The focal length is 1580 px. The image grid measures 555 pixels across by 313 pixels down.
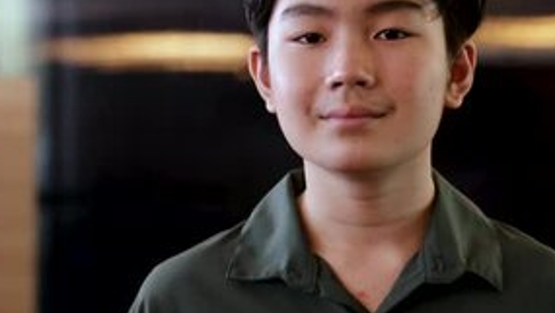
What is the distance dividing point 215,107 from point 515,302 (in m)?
6.18

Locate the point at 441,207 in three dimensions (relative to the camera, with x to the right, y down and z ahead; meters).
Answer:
(0.12, 0.04, 1.19)

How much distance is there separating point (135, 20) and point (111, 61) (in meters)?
0.22

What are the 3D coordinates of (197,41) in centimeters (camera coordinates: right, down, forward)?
(-37, -53, 736)

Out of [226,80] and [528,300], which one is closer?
[528,300]

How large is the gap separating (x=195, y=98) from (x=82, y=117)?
54 centimetres

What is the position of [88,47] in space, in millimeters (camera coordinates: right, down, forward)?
(-877, -507, 7445)

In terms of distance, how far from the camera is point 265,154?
23.9ft

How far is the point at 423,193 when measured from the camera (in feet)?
3.88

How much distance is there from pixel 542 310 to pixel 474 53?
0.20m

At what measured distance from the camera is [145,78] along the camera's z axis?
7.39 meters

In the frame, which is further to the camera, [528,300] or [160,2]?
[160,2]

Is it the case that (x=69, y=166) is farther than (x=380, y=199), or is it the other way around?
(x=69, y=166)

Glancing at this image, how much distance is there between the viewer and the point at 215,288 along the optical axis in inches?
45.5

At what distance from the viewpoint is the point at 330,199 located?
3.85 ft

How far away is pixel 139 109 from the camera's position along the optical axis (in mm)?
7391

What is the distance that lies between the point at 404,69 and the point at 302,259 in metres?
0.16

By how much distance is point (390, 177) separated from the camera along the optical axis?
1.15 metres

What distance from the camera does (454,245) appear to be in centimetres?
115

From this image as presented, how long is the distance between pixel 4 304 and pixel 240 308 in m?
4.14

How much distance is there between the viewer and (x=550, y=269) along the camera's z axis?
1.17m
